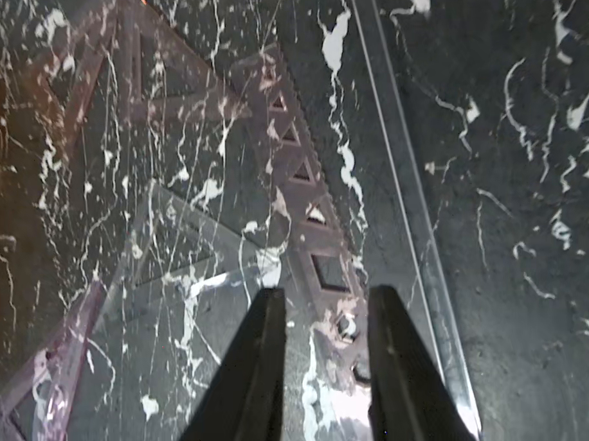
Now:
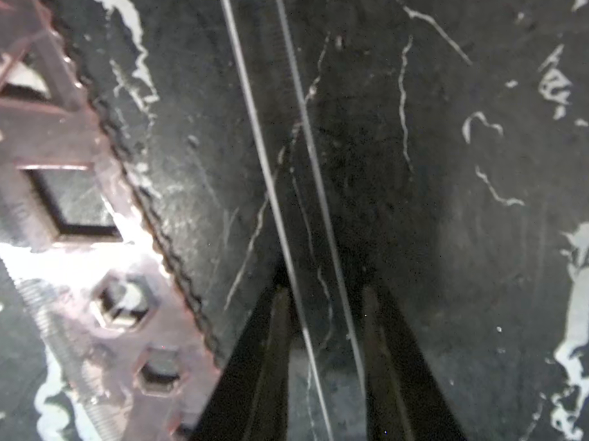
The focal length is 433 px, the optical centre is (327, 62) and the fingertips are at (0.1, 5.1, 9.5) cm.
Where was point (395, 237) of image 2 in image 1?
[481, 308]
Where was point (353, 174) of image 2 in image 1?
[457, 270]
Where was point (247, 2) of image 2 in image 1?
[405, 185]
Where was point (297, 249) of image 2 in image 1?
[432, 308]
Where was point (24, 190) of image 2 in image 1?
[310, 264]
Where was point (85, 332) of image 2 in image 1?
[329, 342]
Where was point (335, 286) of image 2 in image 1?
[452, 332]
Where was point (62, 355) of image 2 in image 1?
[318, 355]
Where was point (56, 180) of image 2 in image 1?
[322, 261]
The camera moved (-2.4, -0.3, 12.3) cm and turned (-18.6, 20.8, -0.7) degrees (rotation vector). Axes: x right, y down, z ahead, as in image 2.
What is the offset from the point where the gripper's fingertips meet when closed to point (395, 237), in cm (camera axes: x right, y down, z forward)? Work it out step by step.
In image 1: (481, 308)
Lens distortion: small, but non-square pixels can throw off triangulation
Depth by eye ≈ 9.7 cm
Right of the camera ≈ 1.5 cm
Down from the camera ≈ 3.6 cm
Offset = (right, down, depth) - fingertips = (1.5, 3.6, 9.7) - (0.1, 5.1, 9.5) = (1.4, -1.5, 0.2) cm
Between the fingers? maybe
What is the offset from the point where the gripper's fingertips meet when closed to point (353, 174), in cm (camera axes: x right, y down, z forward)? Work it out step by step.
In image 1: (457, 270)
Lens distortion: small
With the camera's turn undone = (457, 270) rotated by (18.6, -20.8, 0.7) degrees = (289, 111)
Parallax in x = 289 - 353 = -64 px
Pixels from centre = 289 - 327 = -38 px
Depth = (focal length · move right - pixels from centre · move ahead) / parallax = (433 · (-2.4) - (-38) · 12.3) / (-64) = (-1039.2 - (-467.4)) / (-64) = -571.8 / (-64) = 8.9 cm
Right of the camera = (x - centre x) · depth / focal length = (353 - 327) · 8.9 / 433 = 0.5 cm
Down from the camera = (y - centre y) · depth / focal length = (174 - 62) · 8.9 / 433 = 2.3 cm
Offset = (right, down, depth) - fingertips = (0.5, 2.3, 8.9) - (0.1, 5.1, 9.5) = (0.4, -2.8, -0.6) cm
Between the fingers? no
